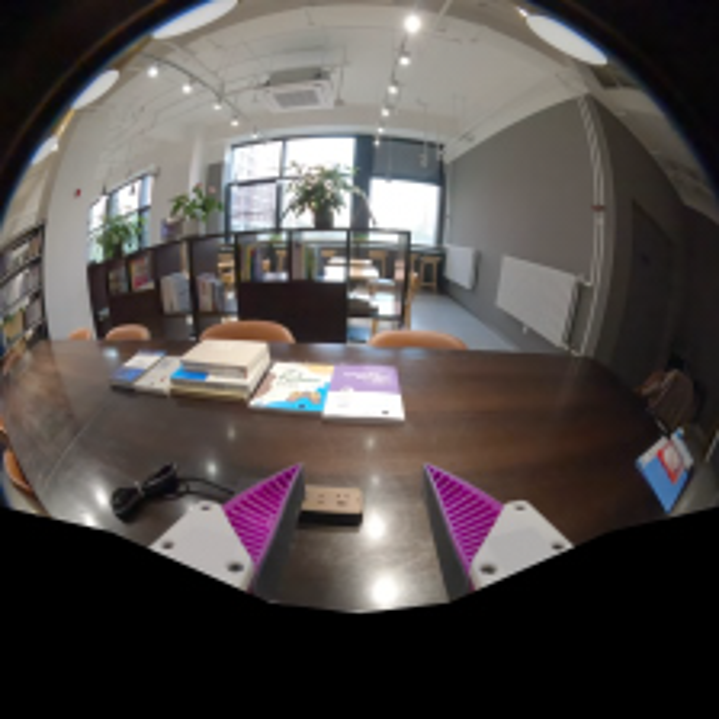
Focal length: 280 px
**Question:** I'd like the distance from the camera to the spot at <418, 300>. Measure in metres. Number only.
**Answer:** 5.355

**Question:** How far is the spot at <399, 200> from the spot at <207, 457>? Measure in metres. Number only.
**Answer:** 6.382

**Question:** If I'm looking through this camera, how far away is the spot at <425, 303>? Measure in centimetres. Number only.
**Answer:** 513.0

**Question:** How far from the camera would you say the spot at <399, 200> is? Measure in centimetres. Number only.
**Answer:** 553.5

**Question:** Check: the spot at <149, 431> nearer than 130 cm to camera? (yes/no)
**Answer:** yes

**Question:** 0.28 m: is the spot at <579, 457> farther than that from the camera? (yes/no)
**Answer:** yes

